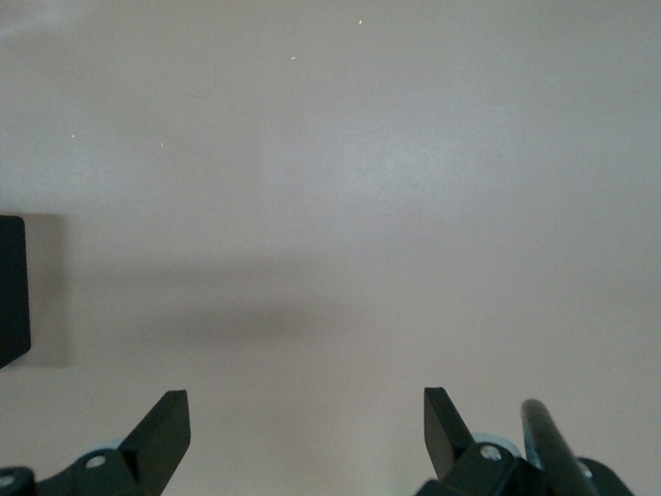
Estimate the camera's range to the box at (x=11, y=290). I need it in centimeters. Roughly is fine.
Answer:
59 centimeters
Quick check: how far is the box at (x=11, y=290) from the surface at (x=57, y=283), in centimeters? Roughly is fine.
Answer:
6 centimeters
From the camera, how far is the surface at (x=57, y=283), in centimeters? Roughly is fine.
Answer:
64 centimeters
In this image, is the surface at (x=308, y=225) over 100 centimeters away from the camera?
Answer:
No
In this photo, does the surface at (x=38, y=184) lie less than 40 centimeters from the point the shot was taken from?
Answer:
No
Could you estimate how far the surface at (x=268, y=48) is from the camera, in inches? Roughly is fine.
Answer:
23 inches
